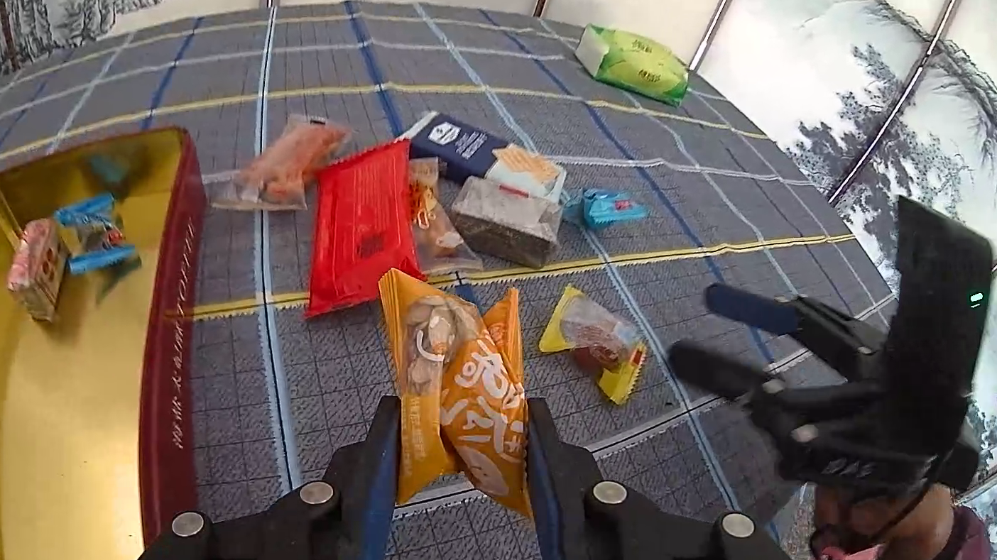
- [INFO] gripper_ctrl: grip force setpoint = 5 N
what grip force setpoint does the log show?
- 5 N
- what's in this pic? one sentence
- A robot-style gripper holds an orange packet above a checked tablecloth strewn with packaged snacks, beside a red box with a gold interior.
- Give me the width of the grey wrapped block at (x=507, y=222), please. In centimeters, please. Reply in plain English.
- For the grey wrapped block at (x=507, y=222), the width is 4.0cm.
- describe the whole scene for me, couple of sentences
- A gripper is holding an orange snack packet over a table covered with a grey checked cloth. Other wrapped snacks are scattered on the cloth, with an open gold-lined box on the left. A second black gripper reaches in from the right.
- Can u tell how long the grey wrapped block at (x=507, y=222) is
In centimeters, please. Reply in plain English.
- The longest measurement of the grey wrapped block at (x=507, y=222) is around 6.3cm.
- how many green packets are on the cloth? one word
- One
